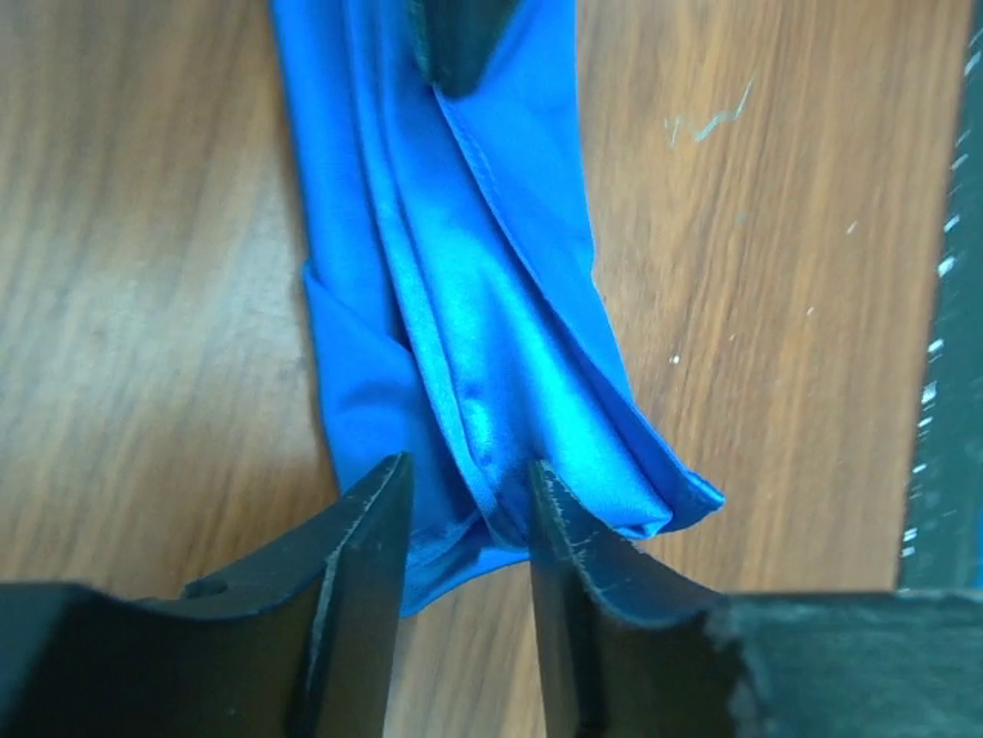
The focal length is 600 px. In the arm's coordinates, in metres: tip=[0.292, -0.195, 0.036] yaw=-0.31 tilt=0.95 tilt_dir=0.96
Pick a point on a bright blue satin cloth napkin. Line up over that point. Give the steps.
Bright blue satin cloth napkin: at (466, 346)
Going straight down, the gripper lands at: (461, 470)
Gap right in the image ≈ 0.002 m
Gap up in the image ≈ 0.032 m
Image right, in the arm's axes = (cos(yaw), sin(yaw)) = (cos(-0.31), sin(-0.31)) = (0.952, -0.305)
Image up, in the arm's axes = (-sin(yaw), cos(yaw)) = (0.305, 0.952)
Move = gap right · image right + gap up · image up = 0.002 · (0.952, -0.305) + 0.032 · (0.305, 0.952) = (0.012, 0.030) m
New position = tip + move = (0.292, -0.195) + (0.012, 0.030) = (0.304, -0.165) m
Distance to move = √(0.012² + 0.030²) = 0.032 m
Lined up to begin with (within 0.02 m)? 0.032 ≥ 0.02, so no
